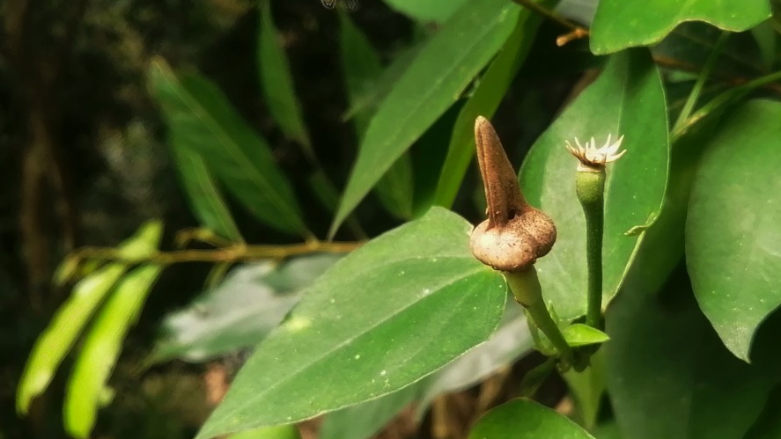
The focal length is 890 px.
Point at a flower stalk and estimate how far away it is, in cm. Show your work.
Position in the image: (593, 215)
Endpoints: (593, 139), (593, 327)
Size in the image = 327 − 139 = 188 px
True size ≈ 2.8 cm
Depth = focal length × true size ÷ size in the image = 890 × 2.8 ÷ 188 = 13.3 cm
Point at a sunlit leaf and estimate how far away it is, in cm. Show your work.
Position in the image: (368, 327)
Endpoints: (197, 437), (478, 262)
Size in the image = √((478 − 197)² + (437 − 262)²) = 331 px
True size ≈ 5.7 cm
Depth = focal length × true size ÷ size in the image = 890 × 5.7 ÷ 331 = 15.3 cm
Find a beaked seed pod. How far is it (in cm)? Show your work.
Position in the image: (507, 212)
Endpoints: (482, 116), (521, 269)
Size in the image = √((521 − 482)² + (269 − 116)²) = 158 px
True size ≈ 2.4 cm
Depth = focal length × true size ÷ size in the image = 890 × 2.4 ÷ 158 = 13.5 cm
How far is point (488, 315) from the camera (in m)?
0.146
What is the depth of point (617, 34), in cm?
15.3
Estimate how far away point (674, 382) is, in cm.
19.0
